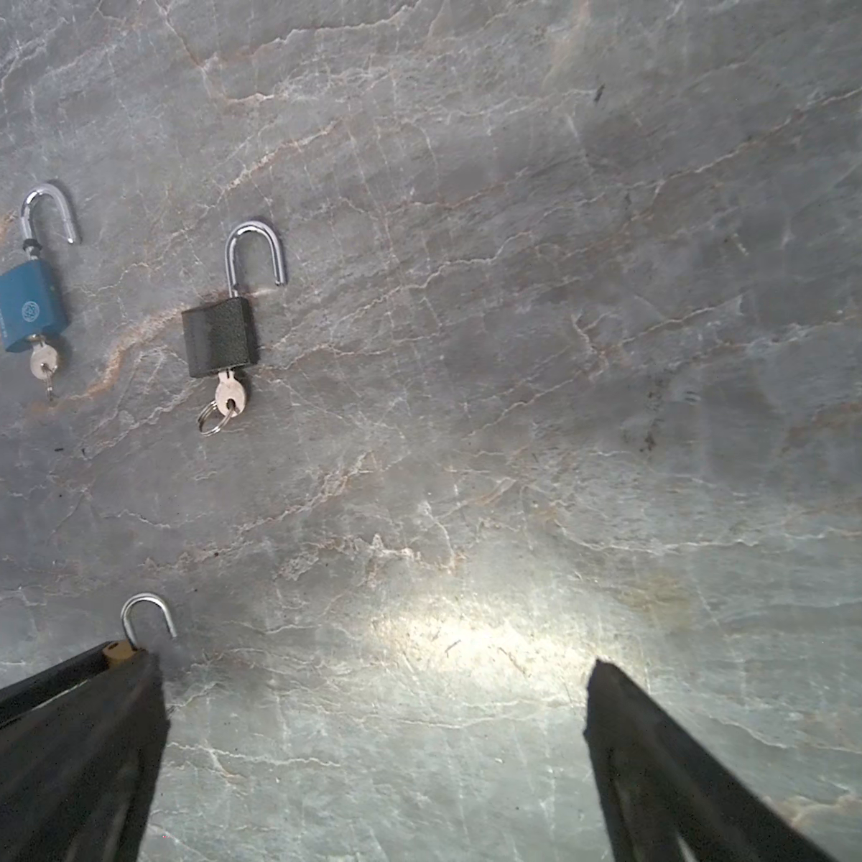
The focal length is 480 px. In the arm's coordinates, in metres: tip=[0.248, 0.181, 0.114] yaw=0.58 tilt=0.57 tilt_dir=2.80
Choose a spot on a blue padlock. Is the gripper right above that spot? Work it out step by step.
Blue padlock: at (24, 292)
Where the gripper would land: (464, 545)
Error right in the picture ~ -0.225 m
Error up in the picture ~ 0.107 m
Picture right, in the arm's axes = (cos(yaw), sin(yaw)) = (cos(0.58), sin(0.58)) = (0.836, 0.548)
Picture up, in the arm's axes = (-sin(yaw), cos(yaw)) = (-0.548, 0.836)
Move = error right * picture right + error up * picture up = -0.225 * (0.836, 0.548) + 0.107 * (-0.548, 0.836) = (-0.247, -0.034) m
Goal = tip + move = (0.248, 0.181) + (-0.247, -0.034) = (0.001, 0.147) m
Distance to move = sqrt((-0.247)**2 + (-0.034)**2) = 0.249 m
Lined up (within 0.02 m)? 0.249 >= 0.02, so no
